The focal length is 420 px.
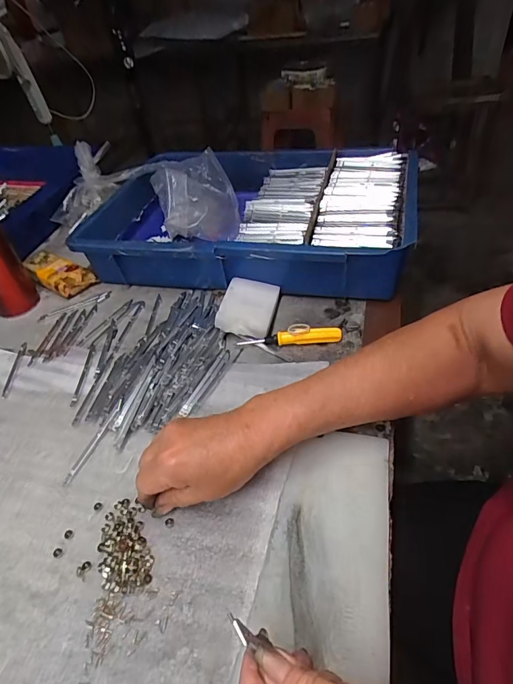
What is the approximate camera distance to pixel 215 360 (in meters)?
0.45

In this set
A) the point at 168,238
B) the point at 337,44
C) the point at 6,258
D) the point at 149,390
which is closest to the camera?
the point at 149,390

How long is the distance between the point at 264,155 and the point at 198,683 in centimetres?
63.3

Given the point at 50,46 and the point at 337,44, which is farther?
the point at 50,46

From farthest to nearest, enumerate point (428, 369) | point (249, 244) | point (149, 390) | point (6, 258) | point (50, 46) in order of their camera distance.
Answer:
1. point (50, 46)
2. point (6, 258)
3. point (249, 244)
4. point (149, 390)
5. point (428, 369)

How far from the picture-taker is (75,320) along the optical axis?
1.740 feet

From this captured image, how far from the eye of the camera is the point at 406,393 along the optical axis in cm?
32.0

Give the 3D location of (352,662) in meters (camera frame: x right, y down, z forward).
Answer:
(0.058, 0.193, 0.253)

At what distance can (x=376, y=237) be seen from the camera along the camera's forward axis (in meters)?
0.47

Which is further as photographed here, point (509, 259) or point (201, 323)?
point (509, 259)

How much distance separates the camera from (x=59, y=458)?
38.6 centimetres

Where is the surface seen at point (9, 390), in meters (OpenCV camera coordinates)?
(-0.267, 0.052, 0.451)

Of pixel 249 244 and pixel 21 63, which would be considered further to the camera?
pixel 21 63

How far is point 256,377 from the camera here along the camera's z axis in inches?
17.03

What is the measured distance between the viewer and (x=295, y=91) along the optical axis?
4.814ft

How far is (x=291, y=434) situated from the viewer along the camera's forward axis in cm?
30.9

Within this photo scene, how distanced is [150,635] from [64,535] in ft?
0.35

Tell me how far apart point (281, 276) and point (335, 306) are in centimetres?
7.3

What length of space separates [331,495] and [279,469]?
4.6 centimetres

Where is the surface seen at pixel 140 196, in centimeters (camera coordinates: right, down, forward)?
(-18.8, -23.5, 67.5)

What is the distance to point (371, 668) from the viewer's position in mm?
250

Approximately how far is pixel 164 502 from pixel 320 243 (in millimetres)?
317
